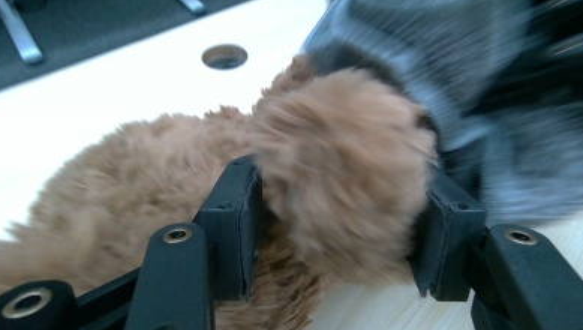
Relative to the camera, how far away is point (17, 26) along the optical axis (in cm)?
142.1

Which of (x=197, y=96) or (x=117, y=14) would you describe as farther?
(x=117, y=14)

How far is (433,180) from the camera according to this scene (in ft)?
0.275

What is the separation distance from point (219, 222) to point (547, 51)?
113 millimetres

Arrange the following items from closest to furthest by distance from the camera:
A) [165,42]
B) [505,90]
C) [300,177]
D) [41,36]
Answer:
[300,177] → [505,90] → [165,42] → [41,36]

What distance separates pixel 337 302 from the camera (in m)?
0.201

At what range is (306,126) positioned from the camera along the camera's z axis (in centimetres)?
8.6

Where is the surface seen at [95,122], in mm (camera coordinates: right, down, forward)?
(-174, -38, 292)

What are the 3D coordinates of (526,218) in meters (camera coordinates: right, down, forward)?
(0.085, 0.019, 0.115)

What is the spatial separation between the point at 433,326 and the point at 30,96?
38.7 centimetres

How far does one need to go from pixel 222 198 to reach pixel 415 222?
4.8cm

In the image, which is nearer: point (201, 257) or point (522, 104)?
point (201, 257)

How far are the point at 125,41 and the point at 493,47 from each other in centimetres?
165.9

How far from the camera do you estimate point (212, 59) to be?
14.42 inches

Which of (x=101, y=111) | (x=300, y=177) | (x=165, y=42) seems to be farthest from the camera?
(x=165, y=42)

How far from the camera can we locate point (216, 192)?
0.079 m

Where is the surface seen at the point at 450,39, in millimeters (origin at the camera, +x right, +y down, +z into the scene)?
(53, -42, 107)

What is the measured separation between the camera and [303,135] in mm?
86

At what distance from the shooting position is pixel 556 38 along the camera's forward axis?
0.101 metres

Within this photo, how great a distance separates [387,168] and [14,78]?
164.8 cm

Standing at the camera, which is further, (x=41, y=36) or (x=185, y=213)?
(x=41, y=36)

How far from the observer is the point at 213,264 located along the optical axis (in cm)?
7.2

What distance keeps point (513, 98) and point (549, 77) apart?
0.037ft
